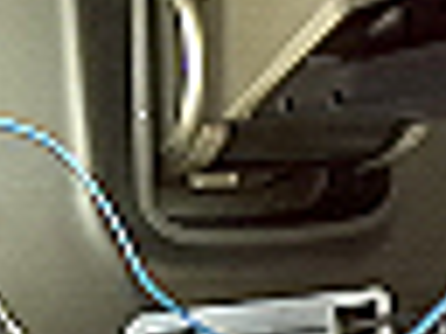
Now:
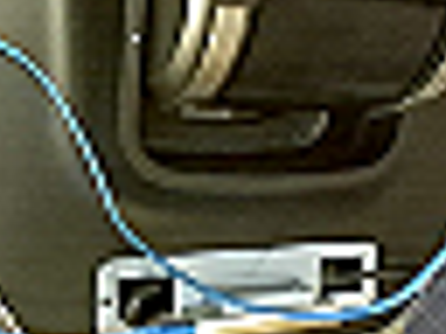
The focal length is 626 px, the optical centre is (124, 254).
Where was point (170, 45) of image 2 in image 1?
[172, 118]
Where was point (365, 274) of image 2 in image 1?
[381, 321]
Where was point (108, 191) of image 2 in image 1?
[135, 254]
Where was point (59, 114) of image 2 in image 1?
[86, 189]
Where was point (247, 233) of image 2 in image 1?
[263, 285]
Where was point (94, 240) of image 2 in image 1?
[122, 299]
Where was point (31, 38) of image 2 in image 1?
[55, 123]
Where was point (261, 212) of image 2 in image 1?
[274, 265]
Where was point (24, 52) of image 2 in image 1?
[51, 136]
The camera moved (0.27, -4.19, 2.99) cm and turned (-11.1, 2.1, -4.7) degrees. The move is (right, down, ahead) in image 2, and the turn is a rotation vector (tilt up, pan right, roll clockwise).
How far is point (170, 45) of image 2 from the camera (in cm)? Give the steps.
Match in image 1: (172, 118)
Lens distortion: small
With the camera's turn undone = (172, 118) rotated by (11.1, -2.1, 4.7) degrees = (168, -12)
Shift in y = -12 - 45 = -57 px
Pixels from centre = -12 - 254 = -266 px
Depth = (focal length × move down - pixels from centre × move ahead) / shift = (626 × (-4.19) - (-266) × 2.99) / (-57) = (-2622.94 - (-795.34)) / (-57) = -1827.6 / (-57) = 32.1 cm
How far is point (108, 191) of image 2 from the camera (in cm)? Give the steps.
Match in image 1: (135, 254)
Lens distortion: small
With the camera's turn undone = (135, 254) rotated by (11.1, -2.1, 4.7) degrees = (117, 131)
Shift in y = 131 - 191 = -60 px
Pixels from centre = 131 - 254 = -123 px
Depth = (focal length × move down - pixels from centre × move ahead) / shift = (626 × (-4.19) - (-123) × 2.99) / (-60) = (-2622.94 - (-367.77)) / (-60) = -2255.17 / (-60) = 37.6 cm
